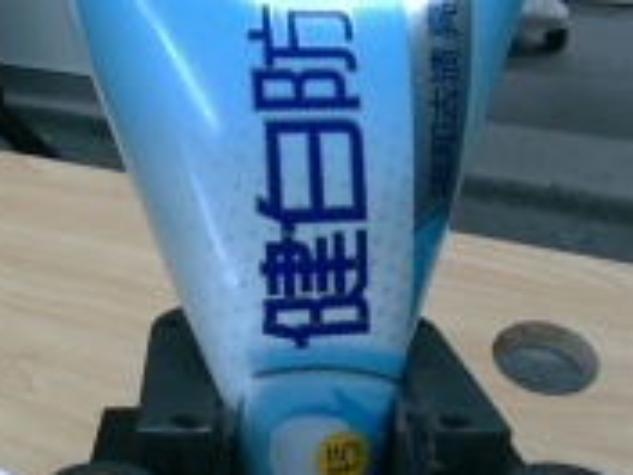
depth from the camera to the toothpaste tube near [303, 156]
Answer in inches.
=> Approx. 3.1 in.
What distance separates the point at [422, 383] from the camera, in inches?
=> Approx. 3.3 in.
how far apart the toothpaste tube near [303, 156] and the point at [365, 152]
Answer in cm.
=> Approx. 0.6 cm.
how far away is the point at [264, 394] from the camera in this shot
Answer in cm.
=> Approx. 8.0 cm.
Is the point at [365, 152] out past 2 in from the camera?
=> Yes.
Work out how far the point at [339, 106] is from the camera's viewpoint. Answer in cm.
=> Approx. 7.9 cm.
